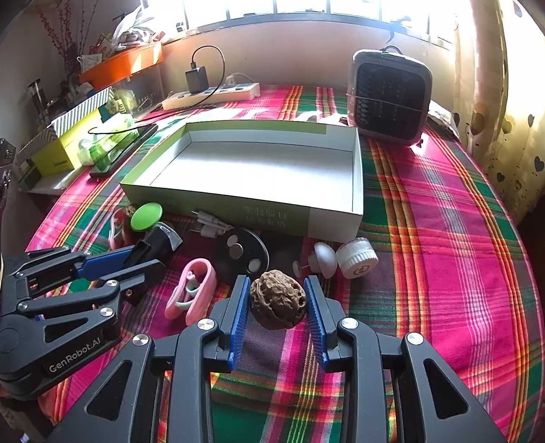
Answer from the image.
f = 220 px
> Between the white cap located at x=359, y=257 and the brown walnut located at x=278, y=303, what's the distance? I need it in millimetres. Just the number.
66
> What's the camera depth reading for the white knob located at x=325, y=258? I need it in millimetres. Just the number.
137
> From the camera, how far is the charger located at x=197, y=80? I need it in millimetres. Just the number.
432
